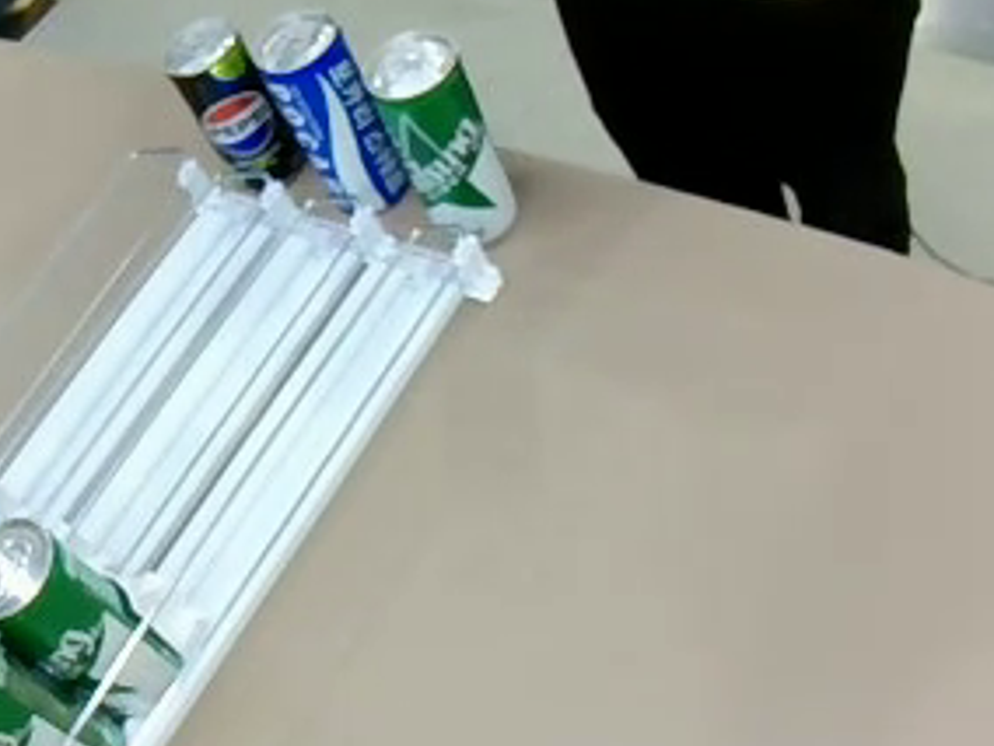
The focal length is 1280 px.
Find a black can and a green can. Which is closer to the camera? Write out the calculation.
Black can: at (208, 61), depth ≈ 75.1 cm
Green can: at (61, 611), depth ≈ 57.4 cm
Comparison: 57.4 < 75.1
Answer: green can
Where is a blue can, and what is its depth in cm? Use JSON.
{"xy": [309, 68], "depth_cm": 69.0}
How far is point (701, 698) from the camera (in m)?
0.563
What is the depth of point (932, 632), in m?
0.534
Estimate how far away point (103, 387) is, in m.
0.795
